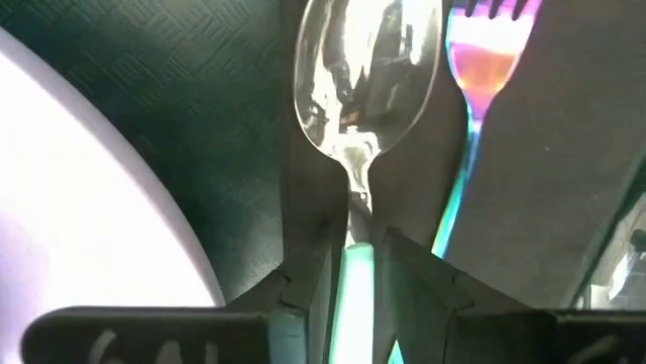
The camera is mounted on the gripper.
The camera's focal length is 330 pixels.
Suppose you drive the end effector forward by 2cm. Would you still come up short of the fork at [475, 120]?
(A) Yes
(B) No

(B)

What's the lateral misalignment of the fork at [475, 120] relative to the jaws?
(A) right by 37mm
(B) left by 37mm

(A)

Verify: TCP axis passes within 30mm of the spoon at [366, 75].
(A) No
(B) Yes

(A)

